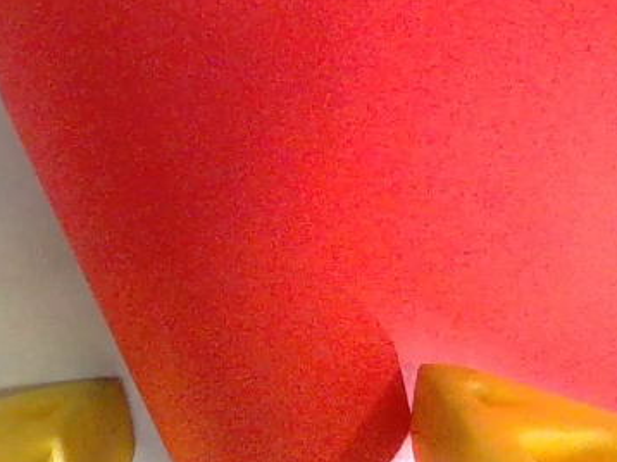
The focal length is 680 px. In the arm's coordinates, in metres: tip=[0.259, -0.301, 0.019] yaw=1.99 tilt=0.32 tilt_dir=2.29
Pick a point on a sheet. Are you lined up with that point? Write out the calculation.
Sheet: at (347, 81)
Where the gripper would land: (255, 399)
Gap right in the picture: about 0.012 m
Gap up in the picture: about 0.044 m
Picture right, in the arm's axes = (cos(yaw), sin(yaw)) = (cos(1.99), sin(1.99)) = (-0.407, 0.913)
Picture up, in the arm's axes = (-sin(yaw), cos(yaw)) = (-0.913, -0.407)
Move = gap right * picture right + gap up * picture up = 0.012 * (-0.407, 0.913) + 0.044 * (-0.913, -0.407) = (-0.045, -0.007) m
New position = tip + move = (0.259, -0.301) + (-0.045, -0.007) = (0.214, -0.308) m
Distance to move = sqrt((-0.045)^2 + (-0.007)^2) = 0.046 m
Lined up (within 0.02 m)? 0.046 >= 0.02, so no
